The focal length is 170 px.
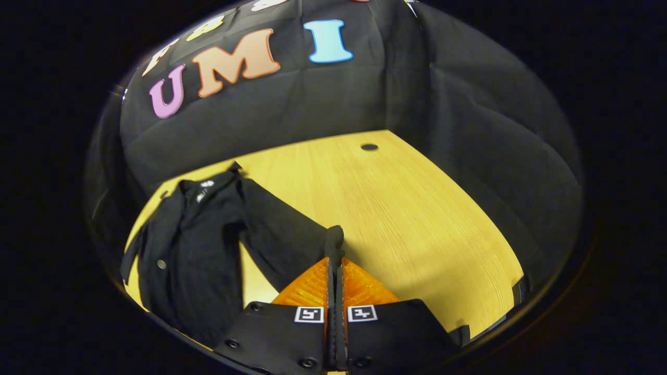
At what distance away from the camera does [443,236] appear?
23.4cm

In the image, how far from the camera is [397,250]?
0.745 ft

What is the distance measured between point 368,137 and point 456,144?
425 millimetres

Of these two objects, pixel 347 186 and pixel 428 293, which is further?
pixel 347 186

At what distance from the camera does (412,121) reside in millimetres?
618

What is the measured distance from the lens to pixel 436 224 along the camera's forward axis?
0.253 metres

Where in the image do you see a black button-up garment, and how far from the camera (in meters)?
(193, 250), 0.250 meters

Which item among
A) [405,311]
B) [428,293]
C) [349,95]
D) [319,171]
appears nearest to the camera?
[405,311]

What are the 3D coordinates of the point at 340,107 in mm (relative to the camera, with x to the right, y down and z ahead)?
(38, -415, 555)

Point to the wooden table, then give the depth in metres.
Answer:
(417, 219), 0.268 metres

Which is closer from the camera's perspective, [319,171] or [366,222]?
[366,222]

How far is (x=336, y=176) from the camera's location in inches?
15.18

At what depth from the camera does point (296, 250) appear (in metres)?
0.242

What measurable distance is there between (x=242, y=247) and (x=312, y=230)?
134 millimetres

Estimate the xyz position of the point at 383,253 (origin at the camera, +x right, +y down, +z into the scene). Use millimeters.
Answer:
(74, 80, 225)

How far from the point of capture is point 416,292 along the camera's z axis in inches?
6.87

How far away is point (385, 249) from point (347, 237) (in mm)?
59

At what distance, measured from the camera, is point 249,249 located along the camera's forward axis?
256 mm

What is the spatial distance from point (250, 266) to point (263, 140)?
56.6 cm
